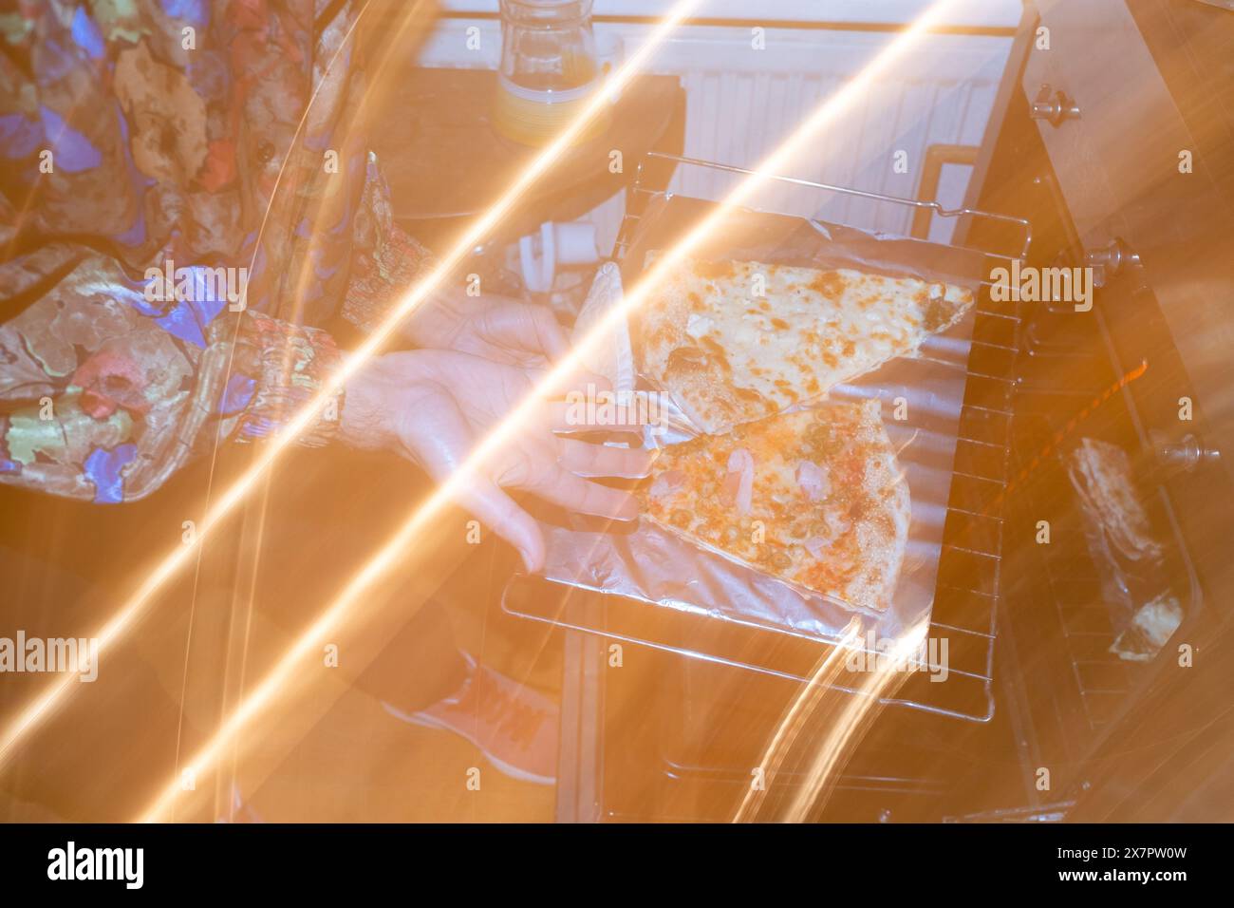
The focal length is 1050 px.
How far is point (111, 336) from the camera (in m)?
0.620
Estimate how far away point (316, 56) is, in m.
0.679
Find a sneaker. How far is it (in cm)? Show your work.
Position in the image: (497, 723)
Edge pixels: (383, 701), (555, 748)
Span in the image = sqrt((555 - 383)^2 + (748 - 701)^2) = 178 px
Physical span ≈ 15.4 cm
Distance from the camera = focal length * physical span / span in the image = 1050 * 15.4 / 178 = 90.8 cm
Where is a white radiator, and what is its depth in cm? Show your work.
Position in the image: (785, 97)
Edge pixels: (424, 62), (982, 131)
Span in the image = sqrt((982 - 424)^2 + (131 - 62)^2) = 562 px
Physical span ≈ 58.3 cm
Distance from the camera = focal length * physical span / span in the image = 1050 * 58.3 / 562 = 108.9 cm
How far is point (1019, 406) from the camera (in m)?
0.833
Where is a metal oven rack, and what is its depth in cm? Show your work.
Position in the image: (966, 483)
Edge pixels: (868, 192), (946, 715)
Span in the image = sqrt((946 - 868)^2 + (715 - 192)^2) = 529 px
Physical span ≈ 39.0 cm
Distance from the camera = focal length * physical span / span in the image = 1050 * 39.0 / 529 = 77.4 cm
